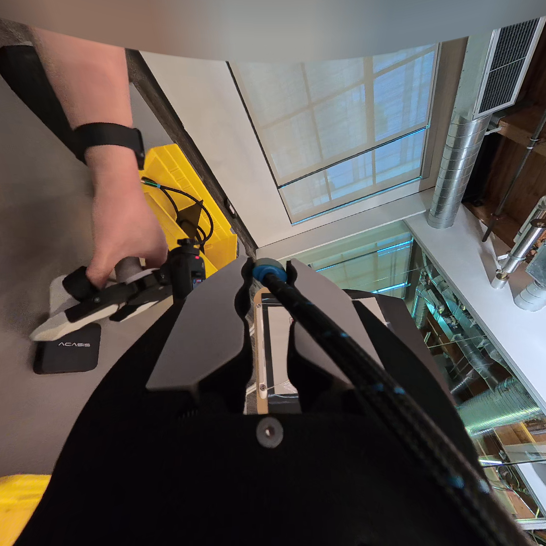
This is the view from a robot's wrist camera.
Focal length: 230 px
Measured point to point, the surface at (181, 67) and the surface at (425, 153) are 10.1 ft apart.
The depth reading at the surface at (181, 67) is 7.2 ft.
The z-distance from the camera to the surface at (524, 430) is 10.4 ft.
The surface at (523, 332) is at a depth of 7.3 ft.
